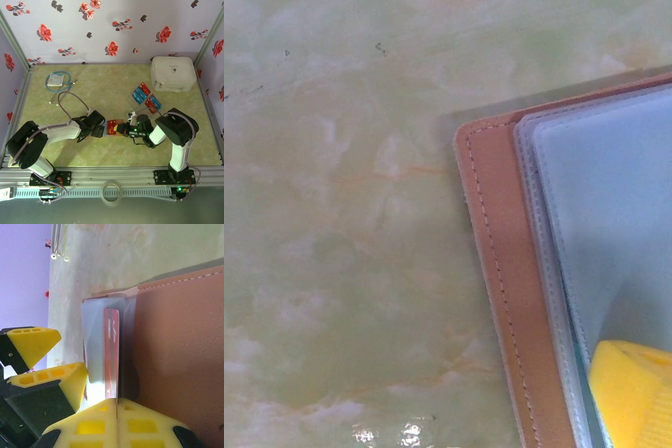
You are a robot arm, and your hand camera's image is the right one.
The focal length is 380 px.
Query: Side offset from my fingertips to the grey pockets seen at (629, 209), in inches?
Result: right 2.3
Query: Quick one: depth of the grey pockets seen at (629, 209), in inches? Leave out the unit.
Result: 3.8
